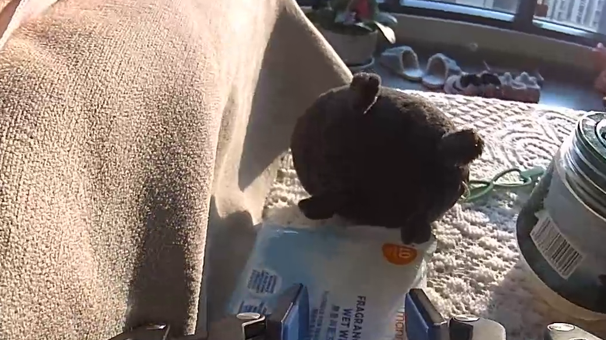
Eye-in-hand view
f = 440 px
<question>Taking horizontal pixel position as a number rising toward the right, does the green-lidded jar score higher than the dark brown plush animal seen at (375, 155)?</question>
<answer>yes</answer>
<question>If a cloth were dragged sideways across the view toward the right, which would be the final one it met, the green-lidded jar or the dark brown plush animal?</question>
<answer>the green-lidded jar</answer>
